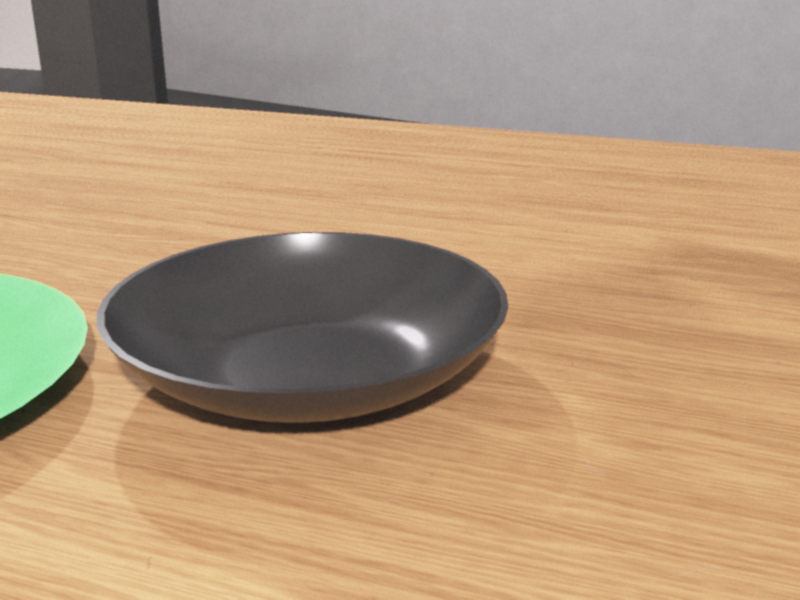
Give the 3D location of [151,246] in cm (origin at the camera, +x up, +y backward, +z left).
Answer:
(3.2, -55.3, 14.9)

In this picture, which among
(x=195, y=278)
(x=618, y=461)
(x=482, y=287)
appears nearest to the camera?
(x=618, y=461)

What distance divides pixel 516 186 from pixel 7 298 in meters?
0.367

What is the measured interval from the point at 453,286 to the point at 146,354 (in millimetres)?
141

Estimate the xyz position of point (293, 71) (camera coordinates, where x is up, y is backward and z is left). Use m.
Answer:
(1.158, -4.681, 0.540)

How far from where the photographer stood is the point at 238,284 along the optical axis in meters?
0.449

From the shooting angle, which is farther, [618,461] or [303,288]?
[303,288]

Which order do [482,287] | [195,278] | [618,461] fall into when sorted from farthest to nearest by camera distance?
[195,278], [482,287], [618,461]

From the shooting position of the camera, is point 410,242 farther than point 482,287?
Yes

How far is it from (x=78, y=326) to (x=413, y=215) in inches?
10.33

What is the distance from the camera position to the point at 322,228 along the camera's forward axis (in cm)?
58.5

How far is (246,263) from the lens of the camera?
45.5 cm

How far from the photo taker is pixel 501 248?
550mm

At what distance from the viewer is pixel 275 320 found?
17.38 inches

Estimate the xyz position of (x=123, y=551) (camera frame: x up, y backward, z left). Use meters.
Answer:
(-0.079, -0.290, 0.087)

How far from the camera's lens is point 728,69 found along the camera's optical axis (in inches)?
139.34

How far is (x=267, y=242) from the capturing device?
1.510ft

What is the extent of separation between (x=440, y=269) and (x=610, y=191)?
0.266 metres

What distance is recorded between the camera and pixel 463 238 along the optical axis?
1.860 ft

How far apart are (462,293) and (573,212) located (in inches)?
8.64

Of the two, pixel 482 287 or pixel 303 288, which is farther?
pixel 303 288

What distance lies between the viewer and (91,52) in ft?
5.398

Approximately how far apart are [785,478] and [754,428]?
34 mm
